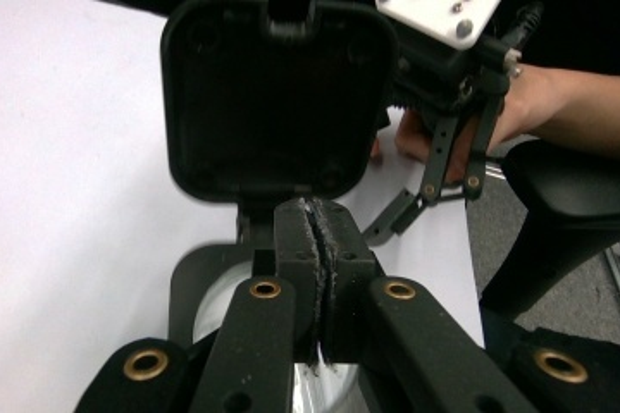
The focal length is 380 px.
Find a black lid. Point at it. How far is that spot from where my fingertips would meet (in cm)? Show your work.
Where the fingertips would meet: at (307, 231), depth ≈ 11.4 cm
Black lid: at (274, 98), depth ≈ 12.3 cm
Ahead = object depth - fingertip depth = 12.3 - 11.4 = 0.9 cm
Right of the fingertips ≈ -1.0 cm
Down from the fingertips ≈ -4.3 cm
Total distance = sqrt(ahead^2 + right^2 + down^2) = sqrt(0.9^2 + (-1.0)^2 + (-4.3)^2) = 4.5 cm
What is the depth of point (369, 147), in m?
0.139
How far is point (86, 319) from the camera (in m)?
0.202
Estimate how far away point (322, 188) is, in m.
0.142
